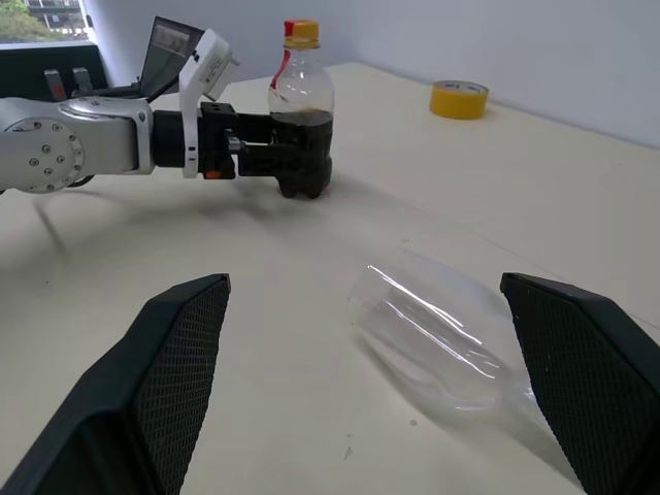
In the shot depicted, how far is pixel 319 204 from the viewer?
401 millimetres

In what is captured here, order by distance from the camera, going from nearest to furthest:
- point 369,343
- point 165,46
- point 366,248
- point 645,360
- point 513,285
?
point 645,360 → point 513,285 → point 369,343 → point 366,248 → point 165,46

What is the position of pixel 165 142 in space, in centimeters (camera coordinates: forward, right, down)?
(32.7, -12.8, -8.4)

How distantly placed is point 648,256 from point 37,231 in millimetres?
528

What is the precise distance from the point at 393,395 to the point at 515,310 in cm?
15.4

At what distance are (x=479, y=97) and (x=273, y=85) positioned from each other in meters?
0.38

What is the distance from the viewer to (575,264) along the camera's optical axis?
1.101 ft

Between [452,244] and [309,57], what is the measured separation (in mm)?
203

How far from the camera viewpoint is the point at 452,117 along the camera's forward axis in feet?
2.04

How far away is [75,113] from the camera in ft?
0.97

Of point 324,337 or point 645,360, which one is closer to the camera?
point 645,360

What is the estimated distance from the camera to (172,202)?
39.3cm

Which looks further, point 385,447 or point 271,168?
point 271,168

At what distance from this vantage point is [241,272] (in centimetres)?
31.6

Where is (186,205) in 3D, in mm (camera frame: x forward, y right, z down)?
(389, -132, -40)

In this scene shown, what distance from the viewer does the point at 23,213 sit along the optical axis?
369 mm

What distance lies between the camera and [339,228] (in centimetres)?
36.8

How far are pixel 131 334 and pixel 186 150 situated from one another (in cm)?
28.7

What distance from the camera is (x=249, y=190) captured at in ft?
1.37

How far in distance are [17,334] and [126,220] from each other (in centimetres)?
13.4

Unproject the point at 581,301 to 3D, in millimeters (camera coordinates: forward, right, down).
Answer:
(75, 48, 10)

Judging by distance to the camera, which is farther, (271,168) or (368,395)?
(271,168)

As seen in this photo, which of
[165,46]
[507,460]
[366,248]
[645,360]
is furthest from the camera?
[165,46]
